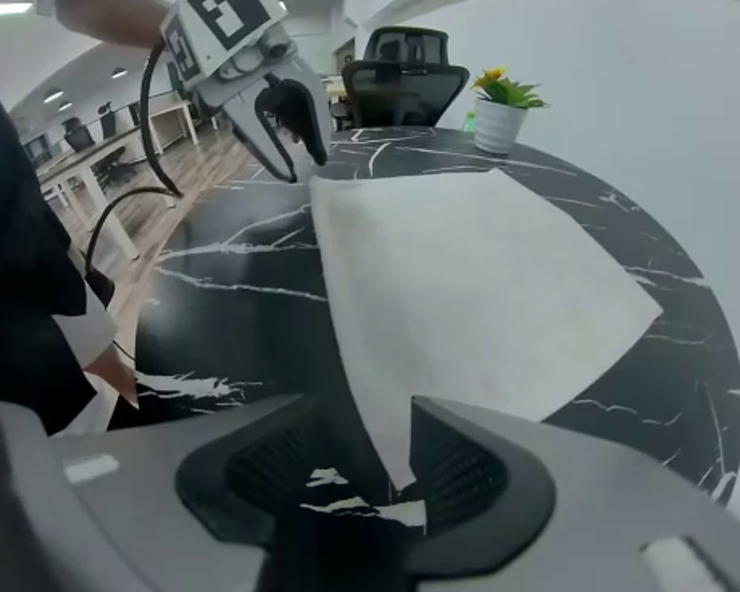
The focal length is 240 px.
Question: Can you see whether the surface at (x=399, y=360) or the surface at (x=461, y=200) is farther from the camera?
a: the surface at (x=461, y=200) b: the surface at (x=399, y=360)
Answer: a

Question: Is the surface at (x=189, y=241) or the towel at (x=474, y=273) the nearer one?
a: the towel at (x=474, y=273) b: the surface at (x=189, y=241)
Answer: a

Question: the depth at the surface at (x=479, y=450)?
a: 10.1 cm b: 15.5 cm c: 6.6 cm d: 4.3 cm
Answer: c

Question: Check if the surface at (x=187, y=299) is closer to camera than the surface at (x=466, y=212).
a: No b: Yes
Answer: b

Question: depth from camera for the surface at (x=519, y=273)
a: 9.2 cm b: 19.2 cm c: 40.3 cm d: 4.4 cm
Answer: b

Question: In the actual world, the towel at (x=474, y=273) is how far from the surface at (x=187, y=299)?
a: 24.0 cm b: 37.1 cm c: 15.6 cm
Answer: a

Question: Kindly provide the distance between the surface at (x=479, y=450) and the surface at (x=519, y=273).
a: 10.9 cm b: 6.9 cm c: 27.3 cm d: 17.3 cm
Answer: d

